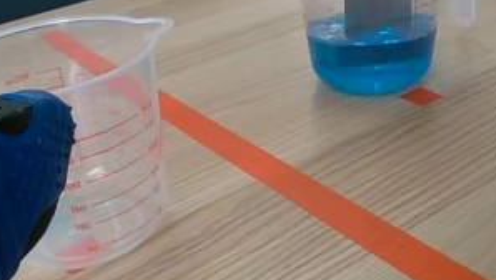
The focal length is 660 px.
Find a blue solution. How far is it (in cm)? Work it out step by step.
Location: (385, 60)
Edges: (312, 55), (433, 55)
Span in the image = 433 - 312 = 121 px
Actual span ~ 7.3 cm
Distance = focal length * actual span / span in the image = 660 * 7.3 / 121 = 39.8 cm
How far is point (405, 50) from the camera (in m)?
0.379
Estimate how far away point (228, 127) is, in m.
0.382
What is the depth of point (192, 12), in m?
0.587
